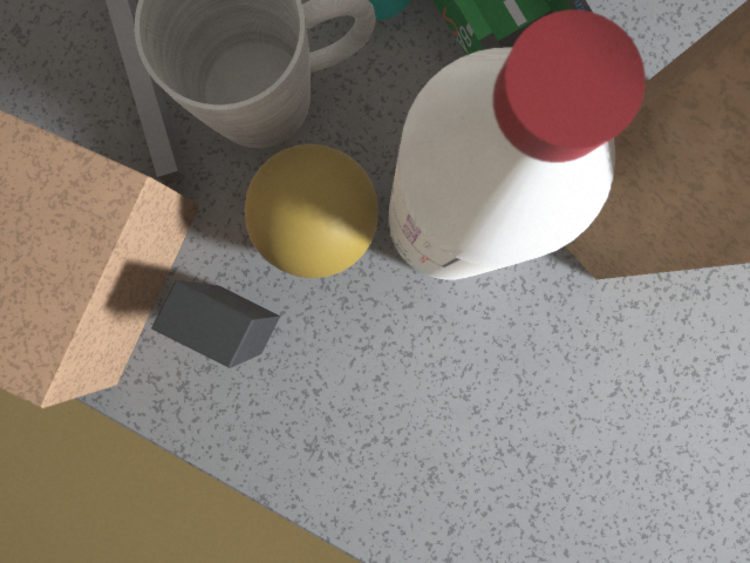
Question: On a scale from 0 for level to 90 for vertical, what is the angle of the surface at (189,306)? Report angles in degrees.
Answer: 0

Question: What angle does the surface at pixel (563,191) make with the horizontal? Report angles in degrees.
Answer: 62

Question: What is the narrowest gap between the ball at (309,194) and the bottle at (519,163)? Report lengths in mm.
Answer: 6

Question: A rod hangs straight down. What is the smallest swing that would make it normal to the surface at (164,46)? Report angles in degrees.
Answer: 87

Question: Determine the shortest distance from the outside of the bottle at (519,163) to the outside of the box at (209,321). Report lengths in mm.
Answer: 74

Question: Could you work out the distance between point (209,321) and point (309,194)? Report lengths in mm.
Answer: 71

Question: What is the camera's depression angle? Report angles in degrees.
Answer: 88

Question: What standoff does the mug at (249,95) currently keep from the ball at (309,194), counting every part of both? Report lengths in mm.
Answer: 12

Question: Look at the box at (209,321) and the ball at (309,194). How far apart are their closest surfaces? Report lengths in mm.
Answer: 23

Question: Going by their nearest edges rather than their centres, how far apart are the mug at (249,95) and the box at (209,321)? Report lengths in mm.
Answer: 73

